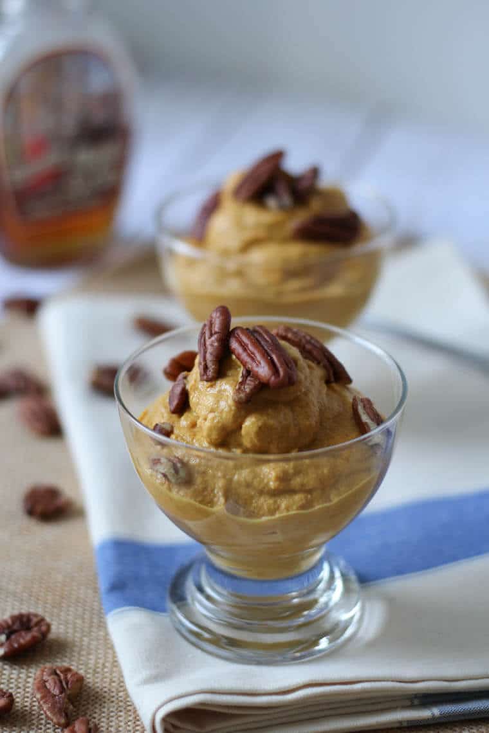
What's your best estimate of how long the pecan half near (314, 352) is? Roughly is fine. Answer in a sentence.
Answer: I'd put the pecan half near (314, 352) at 31 millimetres.
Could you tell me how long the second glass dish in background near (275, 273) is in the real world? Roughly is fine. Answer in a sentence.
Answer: It's 95 millimetres long.
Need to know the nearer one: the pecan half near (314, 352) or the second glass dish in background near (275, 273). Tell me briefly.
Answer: the pecan half
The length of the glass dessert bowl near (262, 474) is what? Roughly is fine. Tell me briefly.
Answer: About 113 millimetres, I think.
